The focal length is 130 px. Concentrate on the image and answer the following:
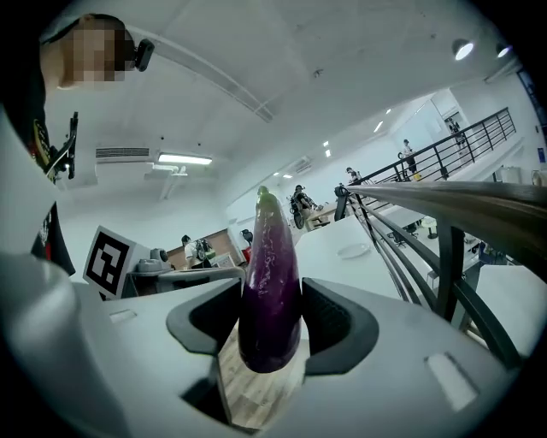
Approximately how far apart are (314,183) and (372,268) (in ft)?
24.929

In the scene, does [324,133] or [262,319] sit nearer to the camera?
[262,319]

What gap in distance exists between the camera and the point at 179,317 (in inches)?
2.21

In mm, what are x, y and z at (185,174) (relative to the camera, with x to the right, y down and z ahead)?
(-1897, -921, 2359)

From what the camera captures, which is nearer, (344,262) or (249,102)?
(344,262)

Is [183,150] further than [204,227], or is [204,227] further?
[204,227]

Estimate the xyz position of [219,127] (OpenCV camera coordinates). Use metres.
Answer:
(-1.215, -1.978, 2.398)

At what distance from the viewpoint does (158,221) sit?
2.582 metres

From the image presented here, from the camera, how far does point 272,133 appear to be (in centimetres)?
295.3

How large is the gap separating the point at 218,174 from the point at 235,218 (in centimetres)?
167.1

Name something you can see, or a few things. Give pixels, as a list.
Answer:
- purple eggplant [268, 281]

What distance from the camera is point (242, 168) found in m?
3.610

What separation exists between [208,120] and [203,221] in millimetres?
2726

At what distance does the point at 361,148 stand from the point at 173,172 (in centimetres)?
802.4

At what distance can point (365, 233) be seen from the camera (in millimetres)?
698

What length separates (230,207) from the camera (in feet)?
15.092

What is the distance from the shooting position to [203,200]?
151.05 inches

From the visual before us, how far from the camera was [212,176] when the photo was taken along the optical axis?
402.2cm
